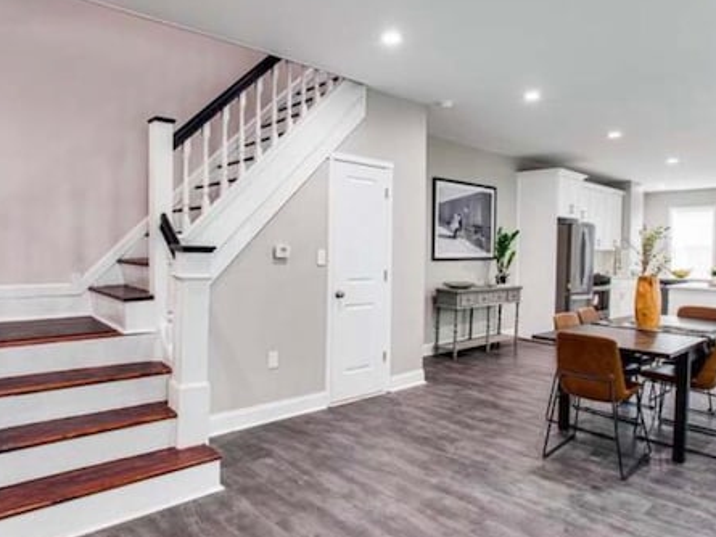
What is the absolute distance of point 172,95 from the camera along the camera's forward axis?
13.9ft

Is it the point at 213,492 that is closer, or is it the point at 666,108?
the point at 213,492

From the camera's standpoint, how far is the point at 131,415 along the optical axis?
9.19ft

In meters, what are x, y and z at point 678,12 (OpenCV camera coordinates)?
(1.79, -1.43, 2.82)

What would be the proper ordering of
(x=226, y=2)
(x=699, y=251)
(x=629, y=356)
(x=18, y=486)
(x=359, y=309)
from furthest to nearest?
(x=699, y=251)
(x=359, y=309)
(x=629, y=356)
(x=226, y=2)
(x=18, y=486)

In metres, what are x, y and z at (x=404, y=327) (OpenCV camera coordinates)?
(0.44, 0.55, 4.82)

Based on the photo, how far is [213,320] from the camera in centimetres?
355

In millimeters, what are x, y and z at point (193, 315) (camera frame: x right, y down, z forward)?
(-922, 265, 2879)

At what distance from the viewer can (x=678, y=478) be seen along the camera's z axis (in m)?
3.06

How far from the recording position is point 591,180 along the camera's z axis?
30.3 feet

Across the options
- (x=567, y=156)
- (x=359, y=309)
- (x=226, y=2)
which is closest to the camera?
(x=226, y=2)

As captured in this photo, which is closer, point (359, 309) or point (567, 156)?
point (359, 309)

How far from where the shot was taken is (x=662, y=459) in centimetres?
335

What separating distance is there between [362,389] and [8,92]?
11.4 ft

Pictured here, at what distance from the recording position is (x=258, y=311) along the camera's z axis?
378 centimetres

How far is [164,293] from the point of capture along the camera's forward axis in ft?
10.8

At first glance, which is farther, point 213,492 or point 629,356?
point 629,356

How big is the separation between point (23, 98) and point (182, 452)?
106 inches

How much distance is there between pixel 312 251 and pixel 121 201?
1563 mm

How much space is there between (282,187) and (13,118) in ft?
6.20

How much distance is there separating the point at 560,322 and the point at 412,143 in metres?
2.06

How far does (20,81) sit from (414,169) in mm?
3181

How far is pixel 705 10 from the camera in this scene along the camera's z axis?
2.79 meters
